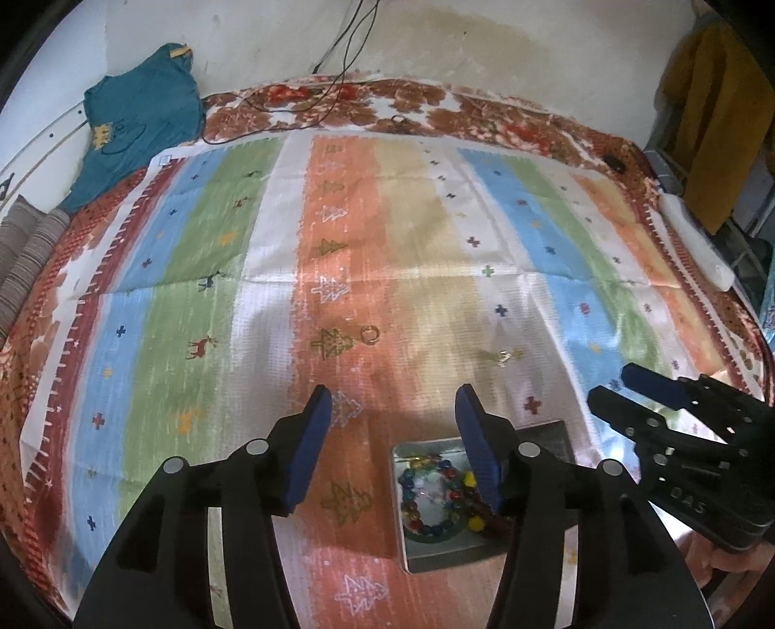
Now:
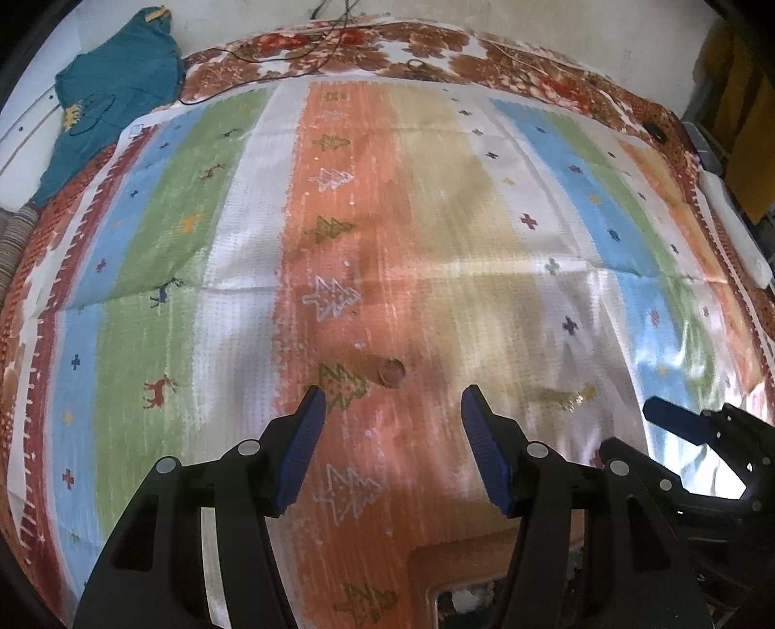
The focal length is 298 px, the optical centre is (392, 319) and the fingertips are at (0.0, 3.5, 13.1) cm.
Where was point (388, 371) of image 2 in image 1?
[368, 334]
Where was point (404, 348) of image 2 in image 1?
[379, 321]
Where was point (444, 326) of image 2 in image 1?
[406, 308]
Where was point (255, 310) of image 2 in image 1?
[279, 295]
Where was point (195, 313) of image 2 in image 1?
[236, 294]
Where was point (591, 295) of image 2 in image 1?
[520, 290]
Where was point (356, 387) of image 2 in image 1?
[346, 343]
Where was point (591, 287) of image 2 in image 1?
[520, 284]
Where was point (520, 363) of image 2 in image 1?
[461, 332]
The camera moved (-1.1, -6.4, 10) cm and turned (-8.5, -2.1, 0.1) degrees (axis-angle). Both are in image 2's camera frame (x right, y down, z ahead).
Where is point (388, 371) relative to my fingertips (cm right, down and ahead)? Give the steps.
In image 1: (368, 334)
Lens distortion: small
Corrected for the turn = (368, 334) rotated by (8.5, 2.1, -0.1) degrees = (379, 290)
Shift in y = 290 - 371 = -81 px
Pixels from centre = 290 - 319 = -29 px
Depth = (focal length × move down - pixels from centre × move ahead) / shift = (298 × (-6.4) - (-29) × 10) / (-81) = (-1907.2 - (-290)) / (-81) = -1617.2 / (-81) = 20.0 cm
Right of the camera = (x - centre x) × depth / focal length = (388 - 392) × 20.0 / 298 = -0.3 cm
Down from the camera = (y - centre y) × depth / focal length = (371 - 319) × 20.0 / 298 = 3.5 cm
Offset = (right, down, depth) - fingertips = (-0.3, 3.5, 20.0) - (0.0, 3.5, 13.1) = (-0.3, 0.0, 6.9) cm
Between the fingers? no
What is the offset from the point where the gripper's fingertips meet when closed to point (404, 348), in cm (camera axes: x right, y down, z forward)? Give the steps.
In image 1: (379, 321)
Lens distortion: small
Corrected for the turn = (379, 321) rotated by (8.5, 2.1, -0.1) degrees = (390, 277)
Shift in y = 277 - 348 = -71 px
Pixels from centre = 277 - 319 = -42 px
Depth = (focal length × move down - pixels from centre × move ahead) / shift = (298 × (-6.4) - (-42) × 10) / (-71) = (-1907.2 - (-420)) / (-71) = -1487.2 / (-71) = 20.9 cm
Right of the camera = (x - centre x) × depth / focal length = (404 - 392) × 20.9 / 298 = 0.8 cm
Down from the camera = (y - centre y) × depth / focal length = (348 - 319) × 20.9 / 298 = 2.0 cm
Offset = (right, down, depth) - fingertips = (0.8, 2.0, 20.9) - (0.0, 3.5, 13.1) = (0.8, -1.5, 7.8) cm
Between the fingers? no
